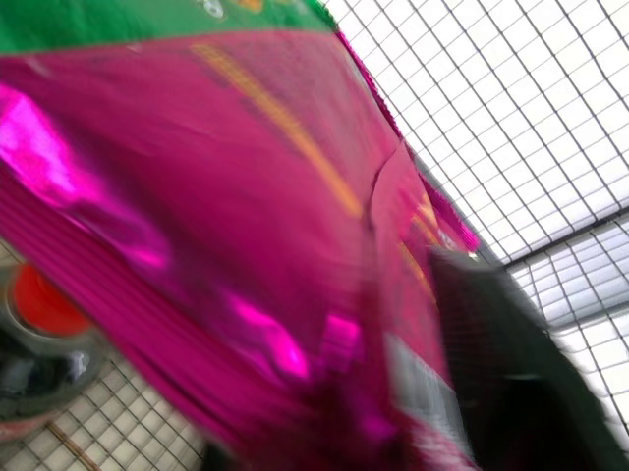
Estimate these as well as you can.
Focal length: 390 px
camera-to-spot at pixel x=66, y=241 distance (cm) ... 7
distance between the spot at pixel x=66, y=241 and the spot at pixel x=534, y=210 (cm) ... 80
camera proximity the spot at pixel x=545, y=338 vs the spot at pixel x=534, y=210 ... spot at pixel x=545, y=338
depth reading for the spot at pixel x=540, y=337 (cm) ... 6
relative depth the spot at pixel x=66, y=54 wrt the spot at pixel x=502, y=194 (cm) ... -65
